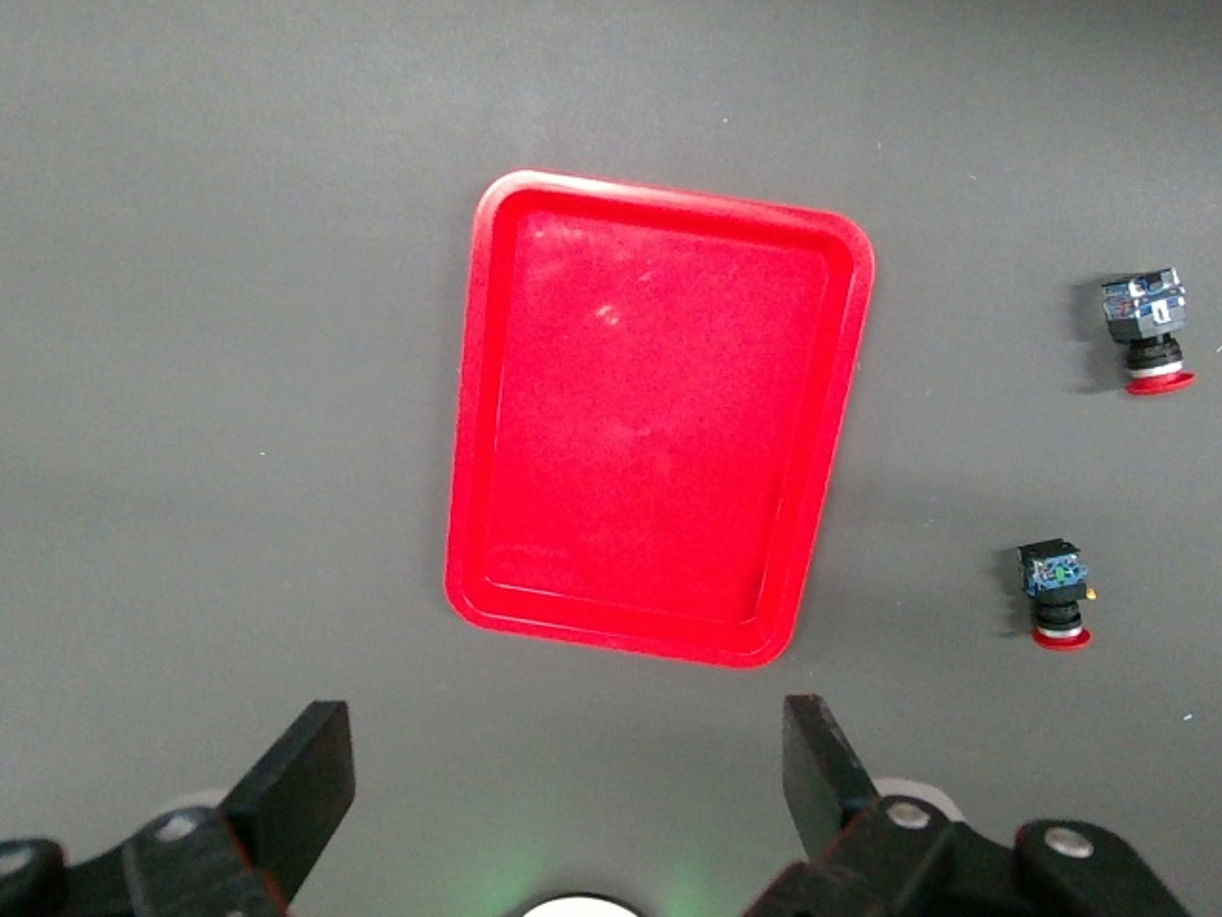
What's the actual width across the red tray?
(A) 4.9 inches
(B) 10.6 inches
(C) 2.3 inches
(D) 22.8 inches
B
